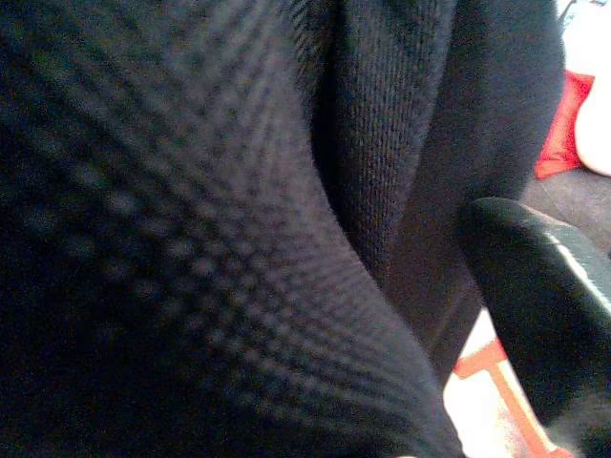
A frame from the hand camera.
camera to the spot at pixel (566, 257) distance pls
Report lengths in centimetres.
=> 6.3 centimeters
I'd like to know the distance between the spot at pixel (95, 18) and the spot at pixel (531, 213). Report lengths in centimetres.
=> 8.4 centimeters
Can you tell how far the spot at pixel (474, 16) is from the camera in centimetres?
=> 7.5 centimeters
What's the z-distance of the spot at pixel (522, 354) from the camera in centimetres?
=> 6.8 centimeters
Along the viewing direction, how far away is the spot at pixel (95, 18) in centimetres?
=> 4.9 centimeters
Distance of the spot at pixel (194, 97) from the lens in centimetres?
=> 5.0 centimeters
What depth does the camera see the spot at pixel (531, 213) at in centimetres?
=> 8.0 centimeters
Tell me the distance from the viewpoint to the spot at pixel (508, 21). Report lengths in centimetres.
=> 7.9 centimeters
